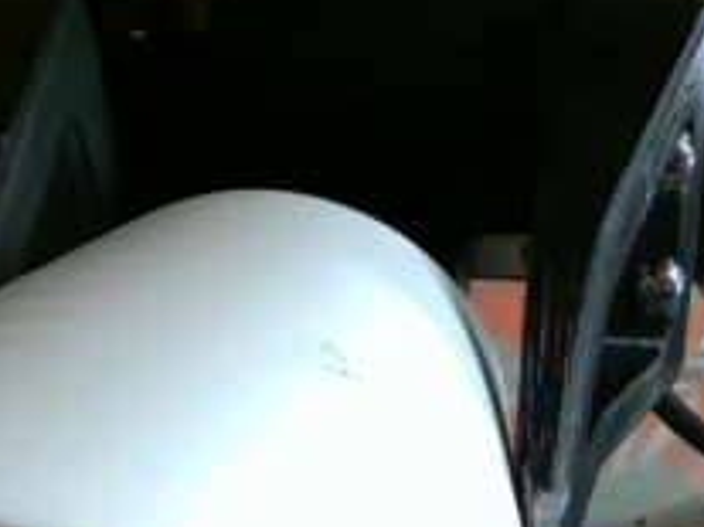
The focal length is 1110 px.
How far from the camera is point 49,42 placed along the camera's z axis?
6.02 inches

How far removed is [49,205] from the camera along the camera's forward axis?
0.152 m

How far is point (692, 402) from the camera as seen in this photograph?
114.1 centimetres

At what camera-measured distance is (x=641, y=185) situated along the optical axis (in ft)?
0.438

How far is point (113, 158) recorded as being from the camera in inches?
6.89

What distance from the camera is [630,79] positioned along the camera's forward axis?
13.7cm

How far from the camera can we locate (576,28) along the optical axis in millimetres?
145

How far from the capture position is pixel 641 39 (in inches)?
5.54
